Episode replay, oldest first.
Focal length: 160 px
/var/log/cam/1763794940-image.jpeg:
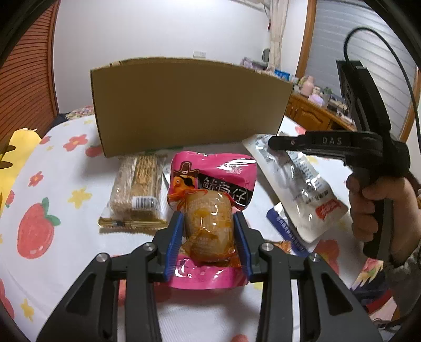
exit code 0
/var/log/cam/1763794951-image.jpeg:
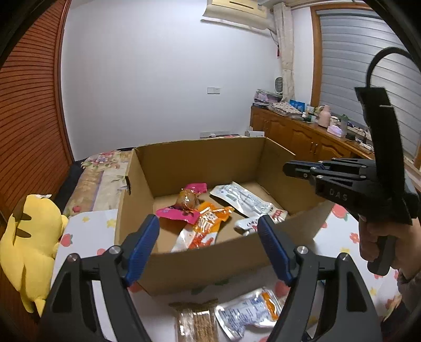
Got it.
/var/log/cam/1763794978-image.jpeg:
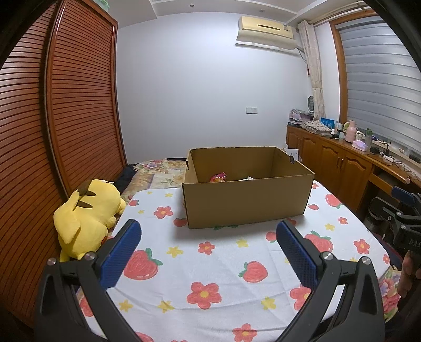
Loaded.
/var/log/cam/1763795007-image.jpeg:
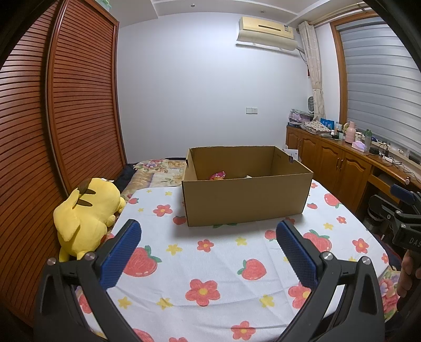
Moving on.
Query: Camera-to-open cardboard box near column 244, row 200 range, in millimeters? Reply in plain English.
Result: The open cardboard box near column 244, row 200 lies at roughly 337 mm from the camera.
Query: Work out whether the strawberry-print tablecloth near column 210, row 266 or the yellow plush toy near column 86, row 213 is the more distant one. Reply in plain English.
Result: When the strawberry-print tablecloth near column 210, row 266 and the yellow plush toy near column 86, row 213 are compared by camera distance, the farther is the yellow plush toy.
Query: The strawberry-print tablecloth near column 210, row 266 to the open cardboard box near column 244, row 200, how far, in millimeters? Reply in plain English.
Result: distance from the strawberry-print tablecloth near column 210, row 266 to the open cardboard box near column 244, row 200 is roughly 154 mm
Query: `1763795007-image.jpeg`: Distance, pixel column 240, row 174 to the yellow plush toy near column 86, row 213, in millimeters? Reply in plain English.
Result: A string stretched from pixel column 240, row 174 to the yellow plush toy near column 86, row 213 would measure 628 mm.
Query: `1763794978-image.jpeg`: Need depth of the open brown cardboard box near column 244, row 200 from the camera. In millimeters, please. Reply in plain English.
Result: The depth at the open brown cardboard box near column 244, row 200 is 331 mm.
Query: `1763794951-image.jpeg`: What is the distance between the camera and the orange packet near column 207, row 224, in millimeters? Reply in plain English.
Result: The image puts the orange packet near column 207, row 224 at a depth of 270 mm.
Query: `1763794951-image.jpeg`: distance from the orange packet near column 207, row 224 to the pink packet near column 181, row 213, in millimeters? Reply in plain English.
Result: From the orange packet near column 207, row 224 to the pink packet near column 181, row 213 it is 50 mm.
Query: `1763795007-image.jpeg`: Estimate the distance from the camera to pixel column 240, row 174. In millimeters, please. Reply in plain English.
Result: Along the camera's viewing axis, pixel column 240, row 174 is 561 mm out.
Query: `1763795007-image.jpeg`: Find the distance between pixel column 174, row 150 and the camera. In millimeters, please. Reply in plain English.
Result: Pixel column 174, row 150 has a depth from the camera of 2225 mm.
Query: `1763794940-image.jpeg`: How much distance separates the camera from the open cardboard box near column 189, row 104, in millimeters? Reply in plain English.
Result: The open cardboard box near column 189, row 104 appears at a camera distance of 189 mm.
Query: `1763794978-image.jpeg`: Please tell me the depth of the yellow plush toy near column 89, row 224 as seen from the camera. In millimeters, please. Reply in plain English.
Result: The image puts the yellow plush toy near column 89, row 224 at a depth of 482 mm.
